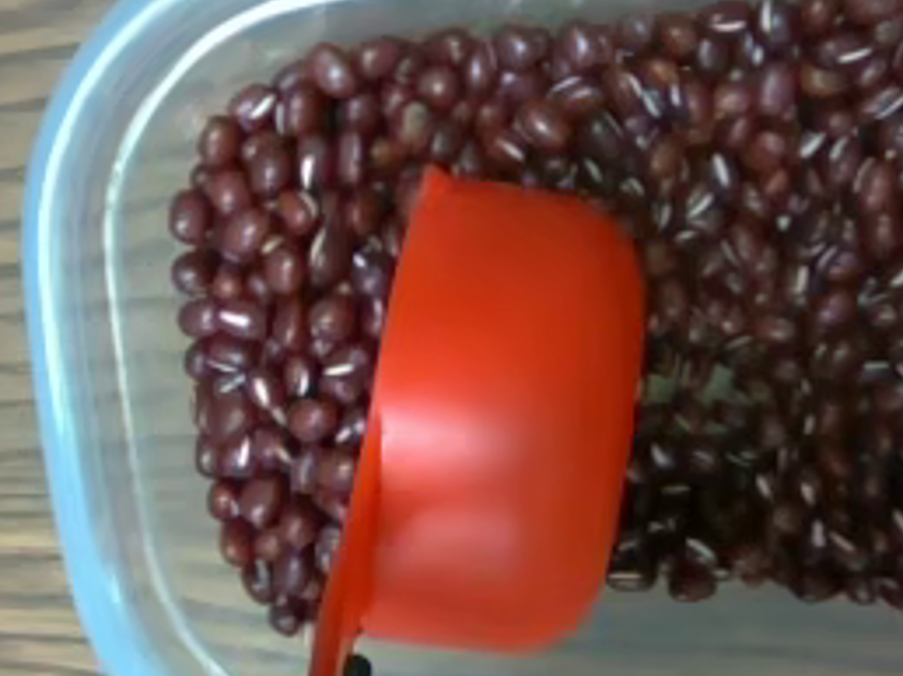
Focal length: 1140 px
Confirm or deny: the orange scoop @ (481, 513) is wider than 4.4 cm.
no
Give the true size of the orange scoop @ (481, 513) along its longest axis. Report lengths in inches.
2.3 in
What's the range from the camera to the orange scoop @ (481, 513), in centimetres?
12.9 cm
